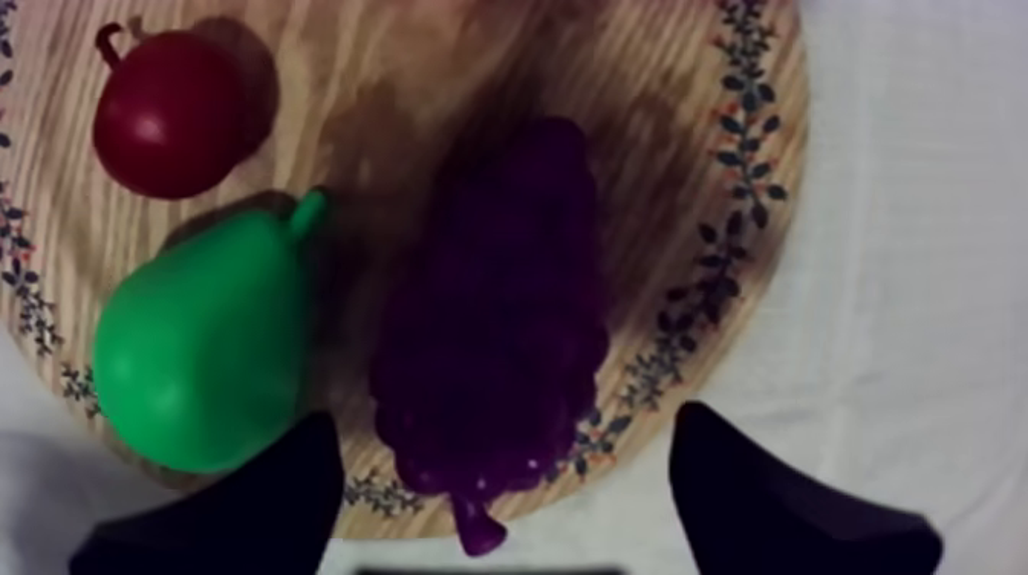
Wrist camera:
### In the camera image, which way does the gripper travel when it goes straight from the pear over to the grapes located at (490, 329): right or left?
right

### If the photo is rotated 180 degrees, on which side of the grapes located at (490, 329) does the pear appear, right or left?
right

